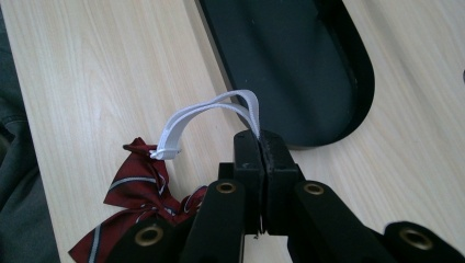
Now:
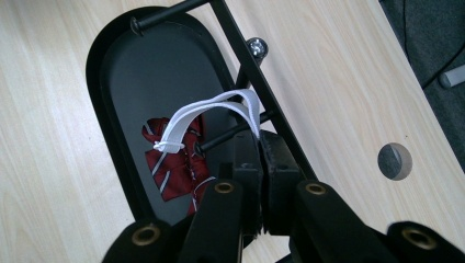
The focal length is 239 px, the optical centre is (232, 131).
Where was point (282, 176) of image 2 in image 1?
on the gripper
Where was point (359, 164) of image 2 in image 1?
[444, 80]
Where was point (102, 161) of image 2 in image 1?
[191, 51]
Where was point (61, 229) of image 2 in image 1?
[147, 113]
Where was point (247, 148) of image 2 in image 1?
on the gripper
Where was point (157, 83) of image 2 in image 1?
out of view
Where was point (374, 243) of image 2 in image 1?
on the gripper
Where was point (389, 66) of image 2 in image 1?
out of view
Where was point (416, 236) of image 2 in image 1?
on the gripper
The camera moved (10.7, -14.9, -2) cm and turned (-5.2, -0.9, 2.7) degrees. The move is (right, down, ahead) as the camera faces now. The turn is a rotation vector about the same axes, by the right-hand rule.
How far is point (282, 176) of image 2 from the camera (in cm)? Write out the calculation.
Match in image 1: it moves with the camera, so can't triangulate
Depth by eye ≈ 7.4 cm
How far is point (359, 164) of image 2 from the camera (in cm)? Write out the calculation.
Match in image 1: (444, 80)
Lens distortion: small
With the camera's turn undone = (444, 80) rotated by (5.2, 0.9, -2.7) degrees = (453, 45)
Disparity in y = 45 − 164 = -119 px
Pixels from centre = 45 − 131 = -86 px
Depth = (focal length × move down − pixels from centre × move ahead) ÷ disparity = (239 × (-14.9) − (-86) × (-2)) ÷ (-119) = (-3561.1 − 172) ÷ (-119) = -3733.1 ÷ (-119) = 31.4 cm
